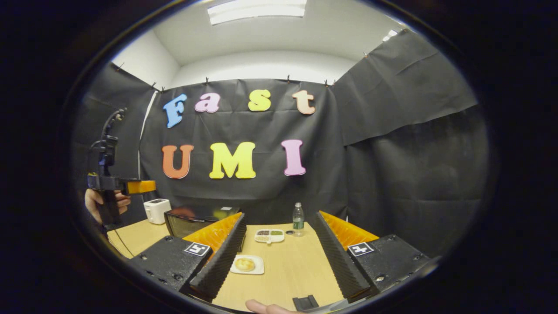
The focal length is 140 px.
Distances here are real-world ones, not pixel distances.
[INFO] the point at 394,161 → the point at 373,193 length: 29.9 cm
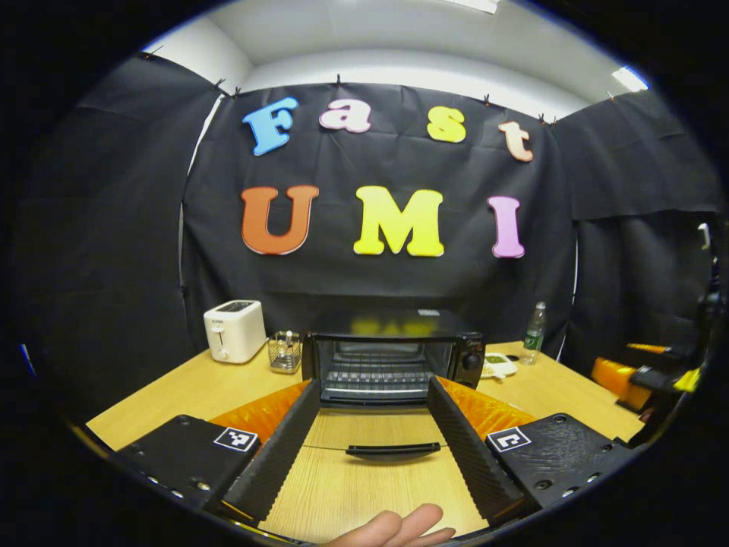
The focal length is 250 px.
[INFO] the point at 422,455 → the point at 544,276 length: 96.7 cm
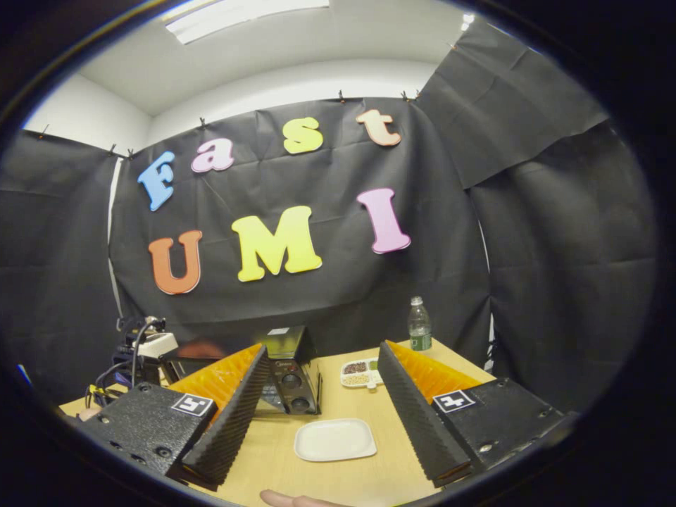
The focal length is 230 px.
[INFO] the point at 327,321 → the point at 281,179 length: 72.2 cm
